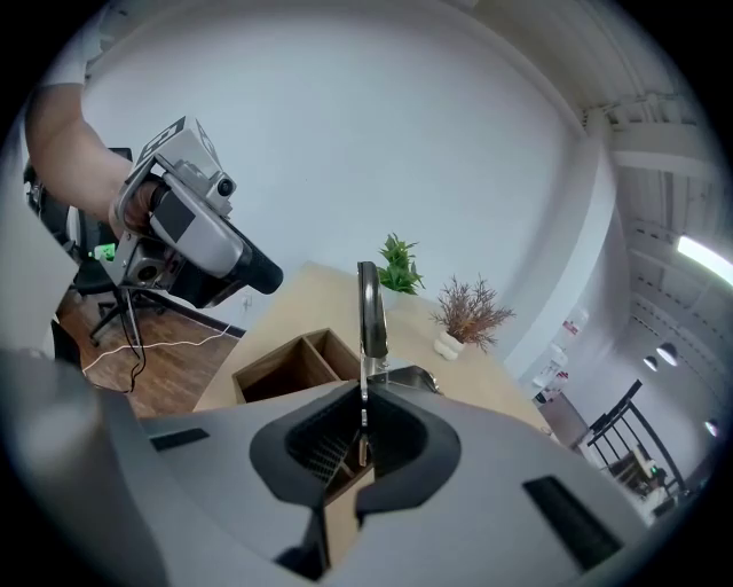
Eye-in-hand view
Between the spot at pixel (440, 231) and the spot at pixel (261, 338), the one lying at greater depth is the spot at pixel (440, 231).
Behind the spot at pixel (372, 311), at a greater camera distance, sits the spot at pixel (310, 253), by 78.6 centimetres.
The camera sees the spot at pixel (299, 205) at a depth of 78.7 centimetres.
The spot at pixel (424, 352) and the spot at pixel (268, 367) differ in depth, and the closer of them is the spot at pixel (268, 367).
